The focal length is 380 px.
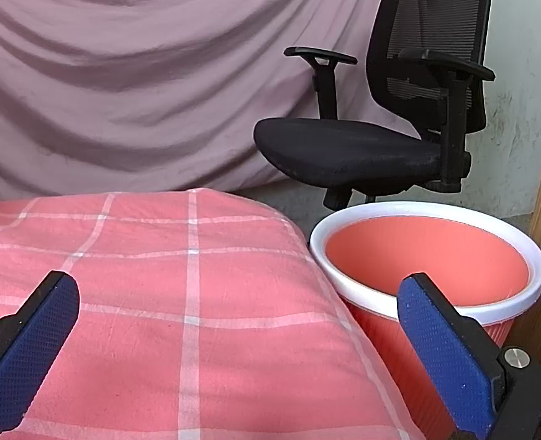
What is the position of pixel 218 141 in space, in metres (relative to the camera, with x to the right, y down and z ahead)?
(-0.160, -0.244, 1.164)

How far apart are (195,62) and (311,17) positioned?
1.354ft

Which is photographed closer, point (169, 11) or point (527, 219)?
point (169, 11)

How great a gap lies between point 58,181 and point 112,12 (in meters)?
0.565

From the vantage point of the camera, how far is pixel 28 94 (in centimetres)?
95.1

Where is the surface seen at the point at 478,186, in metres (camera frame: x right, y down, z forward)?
(0.973, -0.125, 1.588)

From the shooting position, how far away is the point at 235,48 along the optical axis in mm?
1095

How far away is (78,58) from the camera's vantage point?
962 millimetres

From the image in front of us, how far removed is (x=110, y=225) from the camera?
15.29 inches

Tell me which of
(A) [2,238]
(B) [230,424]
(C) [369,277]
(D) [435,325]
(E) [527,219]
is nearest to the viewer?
(D) [435,325]

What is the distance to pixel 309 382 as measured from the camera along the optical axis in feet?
0.621

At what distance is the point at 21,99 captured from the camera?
0.946m

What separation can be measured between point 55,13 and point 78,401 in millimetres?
1177

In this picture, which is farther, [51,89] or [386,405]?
[51,89]

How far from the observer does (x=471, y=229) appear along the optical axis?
47.9cm

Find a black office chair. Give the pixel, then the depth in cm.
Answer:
(361, 150), 71.9 cm

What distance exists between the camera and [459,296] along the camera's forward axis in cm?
47.9

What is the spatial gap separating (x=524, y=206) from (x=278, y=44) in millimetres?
1564
